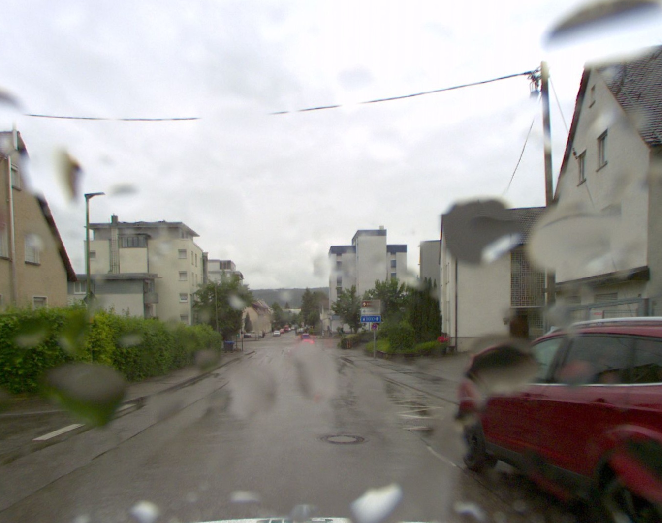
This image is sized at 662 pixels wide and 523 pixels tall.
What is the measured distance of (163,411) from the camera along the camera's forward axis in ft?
33.7

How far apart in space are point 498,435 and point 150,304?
53374 mm

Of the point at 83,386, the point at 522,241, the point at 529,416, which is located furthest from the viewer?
the point at 522,241

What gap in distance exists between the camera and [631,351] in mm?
3419

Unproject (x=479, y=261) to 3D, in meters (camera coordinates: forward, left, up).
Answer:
(32.13, -9.34, -0.19)

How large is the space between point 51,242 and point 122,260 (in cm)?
3814

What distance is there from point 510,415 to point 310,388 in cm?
1041

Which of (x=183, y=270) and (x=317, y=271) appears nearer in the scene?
(x=317, y=271)

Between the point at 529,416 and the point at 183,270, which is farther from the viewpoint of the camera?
the point at 183,270

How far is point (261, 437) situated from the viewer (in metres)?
7.15

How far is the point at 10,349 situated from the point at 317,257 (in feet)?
82.1

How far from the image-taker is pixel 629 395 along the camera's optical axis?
321 centimetres

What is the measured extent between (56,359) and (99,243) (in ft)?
168

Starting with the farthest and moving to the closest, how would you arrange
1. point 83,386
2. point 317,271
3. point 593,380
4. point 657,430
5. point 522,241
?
1. point 317,271
2. point 522,241
3. point 83,386
4. point 593,380
5. point 657,430

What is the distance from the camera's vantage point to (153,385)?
15782mm

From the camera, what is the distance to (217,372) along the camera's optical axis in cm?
2396

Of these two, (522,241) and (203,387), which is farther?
(522,241)

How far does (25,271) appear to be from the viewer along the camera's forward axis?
18244 millimetres

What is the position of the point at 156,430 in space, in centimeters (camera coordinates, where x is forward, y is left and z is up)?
(787, 311, -295)

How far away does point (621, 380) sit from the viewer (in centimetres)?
342

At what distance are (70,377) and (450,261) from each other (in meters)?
25.9

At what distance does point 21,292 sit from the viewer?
58.3 feet

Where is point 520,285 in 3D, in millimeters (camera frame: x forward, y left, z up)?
(31612, -11741, -1681)
